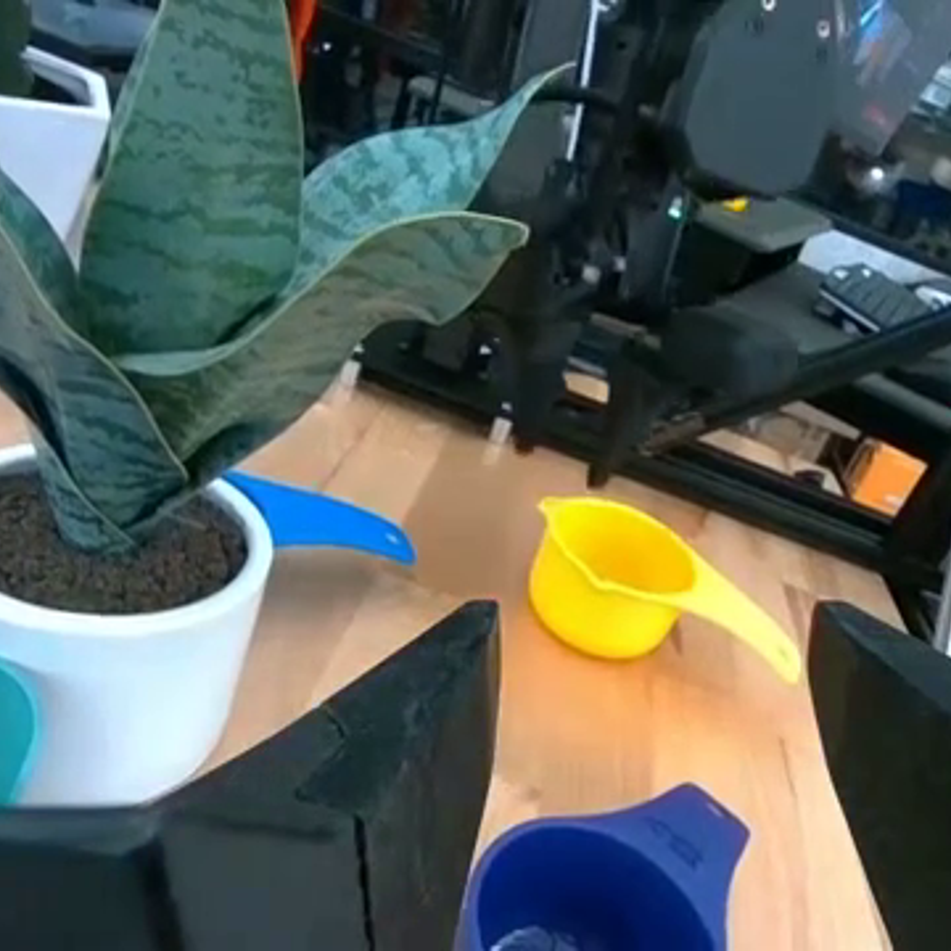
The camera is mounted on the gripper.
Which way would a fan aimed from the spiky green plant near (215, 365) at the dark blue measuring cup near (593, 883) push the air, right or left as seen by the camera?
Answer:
Right
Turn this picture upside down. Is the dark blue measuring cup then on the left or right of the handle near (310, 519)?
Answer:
Left
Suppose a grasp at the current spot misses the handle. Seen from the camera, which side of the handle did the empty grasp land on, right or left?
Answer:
Right
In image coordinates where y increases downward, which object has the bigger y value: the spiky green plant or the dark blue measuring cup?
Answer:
The dark blue measuring cup
